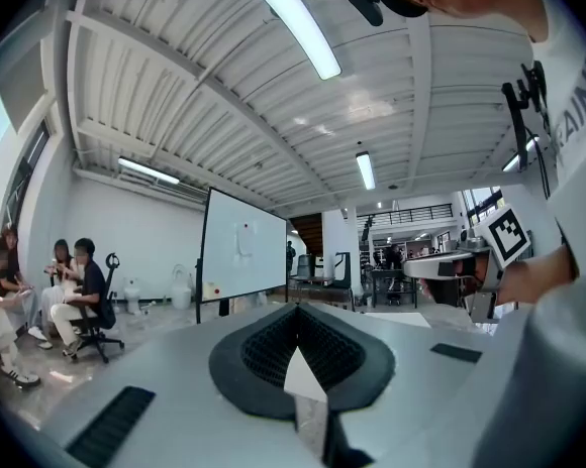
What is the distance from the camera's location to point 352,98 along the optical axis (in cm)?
133.4

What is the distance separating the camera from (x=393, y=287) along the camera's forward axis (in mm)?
3252

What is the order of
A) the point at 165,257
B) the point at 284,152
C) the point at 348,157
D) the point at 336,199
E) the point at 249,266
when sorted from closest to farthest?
the point at 249,266 → the point at 284,152 → the point at 348,157 → the point at 165,257 → the point at 336,199

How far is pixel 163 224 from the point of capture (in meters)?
3.071

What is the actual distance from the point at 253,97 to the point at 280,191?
8.575 feet

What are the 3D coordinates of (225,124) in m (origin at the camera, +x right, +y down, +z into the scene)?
(-0.938, -1.506, 1.731)

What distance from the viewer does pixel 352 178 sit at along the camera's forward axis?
319.2cm

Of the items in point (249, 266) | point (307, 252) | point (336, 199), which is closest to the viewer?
point (249, 266)

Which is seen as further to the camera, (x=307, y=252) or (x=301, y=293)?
(x=307, y=252)

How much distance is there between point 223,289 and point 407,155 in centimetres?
345.2

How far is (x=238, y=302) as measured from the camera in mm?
2407

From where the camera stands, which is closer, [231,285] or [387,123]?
[231,285]

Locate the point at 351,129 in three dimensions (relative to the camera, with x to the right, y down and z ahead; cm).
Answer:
(82.6, -149.2, 182.8)

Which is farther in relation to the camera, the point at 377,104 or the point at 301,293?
the point at 301,293

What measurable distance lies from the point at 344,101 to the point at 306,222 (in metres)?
4.413

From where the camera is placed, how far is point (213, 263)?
1105mm

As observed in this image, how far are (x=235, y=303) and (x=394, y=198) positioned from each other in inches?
172.41

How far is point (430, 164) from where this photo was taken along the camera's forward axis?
2.340 metres

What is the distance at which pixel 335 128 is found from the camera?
1840 mm

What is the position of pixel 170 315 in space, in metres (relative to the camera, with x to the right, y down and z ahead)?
(-2.460, 1.653, 2.408)

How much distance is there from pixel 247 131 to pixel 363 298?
4245 mm

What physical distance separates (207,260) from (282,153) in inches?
73.62

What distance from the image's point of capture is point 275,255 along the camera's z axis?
1857 millimetres
